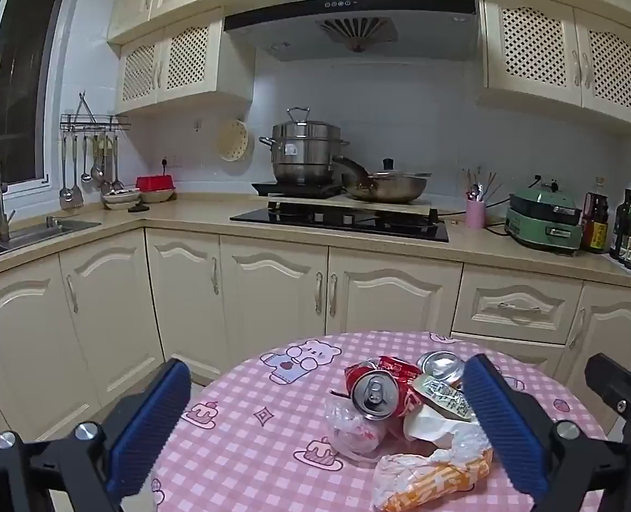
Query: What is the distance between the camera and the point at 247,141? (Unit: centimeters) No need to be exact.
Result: 160
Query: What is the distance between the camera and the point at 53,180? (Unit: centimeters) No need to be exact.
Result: 126
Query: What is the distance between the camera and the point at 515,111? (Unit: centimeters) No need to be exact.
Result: 116
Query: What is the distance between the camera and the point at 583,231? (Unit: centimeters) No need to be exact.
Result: 95
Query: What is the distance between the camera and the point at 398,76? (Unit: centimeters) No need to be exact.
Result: 130
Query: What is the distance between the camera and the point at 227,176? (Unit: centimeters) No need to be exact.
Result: 171
